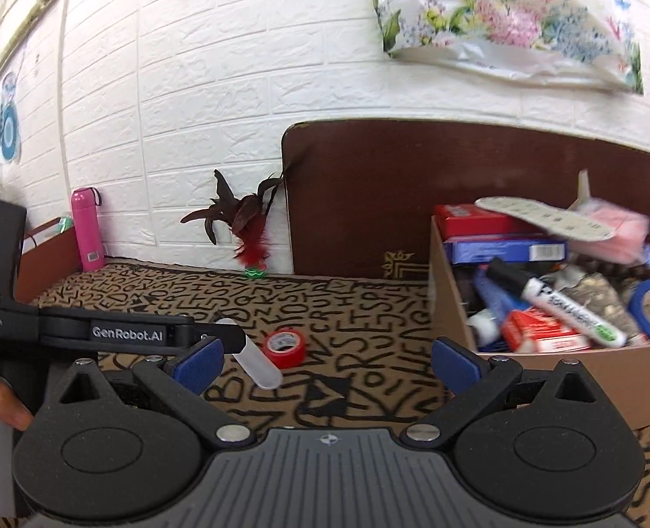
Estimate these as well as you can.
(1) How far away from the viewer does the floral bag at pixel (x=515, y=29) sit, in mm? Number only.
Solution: 302
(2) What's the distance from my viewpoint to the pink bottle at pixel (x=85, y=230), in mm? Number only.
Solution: 605
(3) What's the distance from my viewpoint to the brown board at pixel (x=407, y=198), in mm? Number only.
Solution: 470
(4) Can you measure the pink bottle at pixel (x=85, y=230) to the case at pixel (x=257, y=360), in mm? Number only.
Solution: 587
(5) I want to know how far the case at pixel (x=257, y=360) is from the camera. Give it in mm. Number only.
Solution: 334
